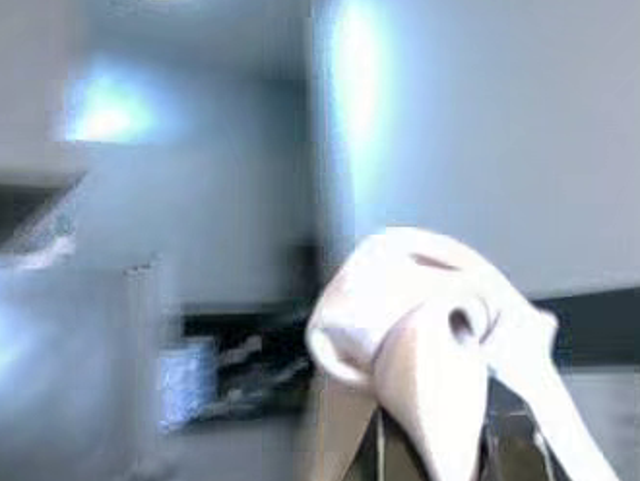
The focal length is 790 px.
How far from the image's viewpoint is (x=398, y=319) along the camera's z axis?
9.8 cm

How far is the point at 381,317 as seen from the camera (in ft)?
0.32

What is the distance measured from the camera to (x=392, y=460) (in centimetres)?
8.2

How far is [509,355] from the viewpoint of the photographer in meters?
0.10

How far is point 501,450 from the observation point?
0.266 feet

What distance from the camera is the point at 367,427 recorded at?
88 mm

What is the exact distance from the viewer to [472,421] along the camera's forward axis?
85 mm

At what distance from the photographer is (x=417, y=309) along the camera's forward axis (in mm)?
97
